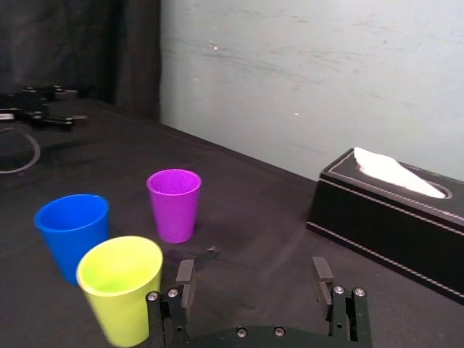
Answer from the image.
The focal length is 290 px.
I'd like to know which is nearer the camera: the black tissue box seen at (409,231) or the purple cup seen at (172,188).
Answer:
the black tissue box
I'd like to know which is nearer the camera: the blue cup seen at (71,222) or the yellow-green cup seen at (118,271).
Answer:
the yellow-green cup
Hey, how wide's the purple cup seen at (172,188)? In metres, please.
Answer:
approximately 0.055 m
